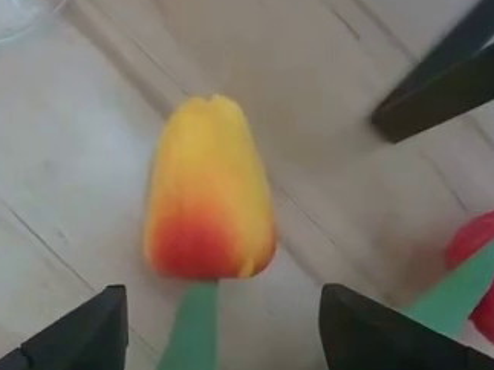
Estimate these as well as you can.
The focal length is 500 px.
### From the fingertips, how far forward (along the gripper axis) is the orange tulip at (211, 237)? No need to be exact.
1 centimetre.

